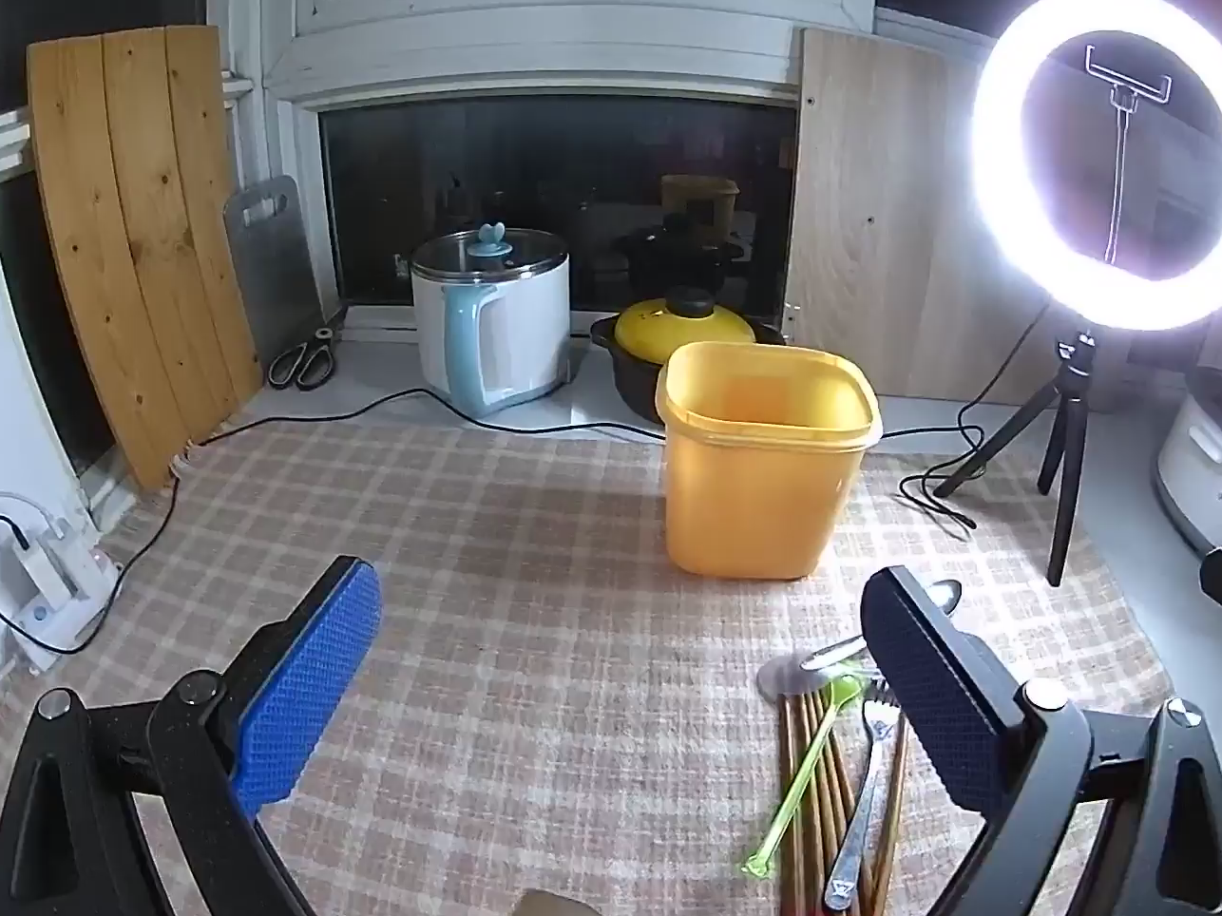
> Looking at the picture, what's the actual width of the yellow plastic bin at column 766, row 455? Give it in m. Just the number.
0.125
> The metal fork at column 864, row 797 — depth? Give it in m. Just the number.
0.254
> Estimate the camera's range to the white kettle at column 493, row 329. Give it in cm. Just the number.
54.6
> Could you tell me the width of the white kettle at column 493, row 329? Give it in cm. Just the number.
15.9
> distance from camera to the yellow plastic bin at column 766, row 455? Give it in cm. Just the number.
33.7
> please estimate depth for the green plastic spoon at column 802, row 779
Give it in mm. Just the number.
262
